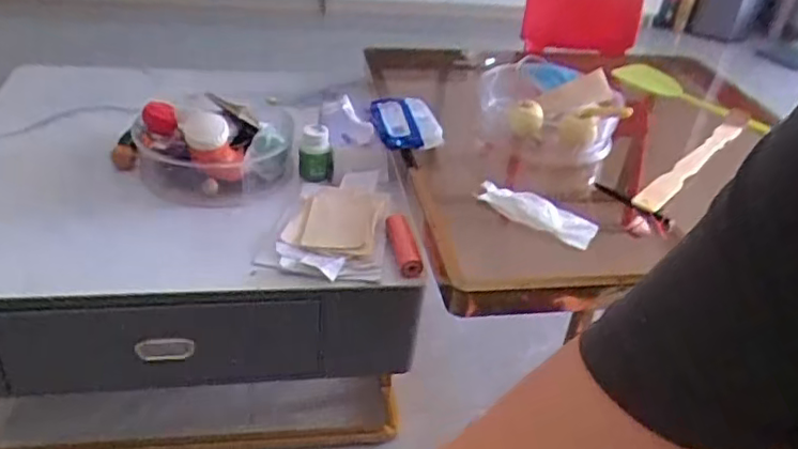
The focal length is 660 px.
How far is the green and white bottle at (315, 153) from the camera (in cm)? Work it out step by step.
Endpoints: (315, 124), (316, 182)
Physical span: about 8.9 cm
Span in pixels = sqrt((316 - 315)^2 + (182 - 124)^2) = 58 px
Distance = focal length * physical span / span in pixels = 660 * 8.9 / 58 = 101.3 cm
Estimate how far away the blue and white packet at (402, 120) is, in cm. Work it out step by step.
Endpoints: (371, 122), (439, 122)
Physical span: about 10.9 cm
Span in pixels = 439 - 371 = 68 px
Distance = focal length * physical span / span in pixels = 660 * 10.9 / 68 = 105.8 cm
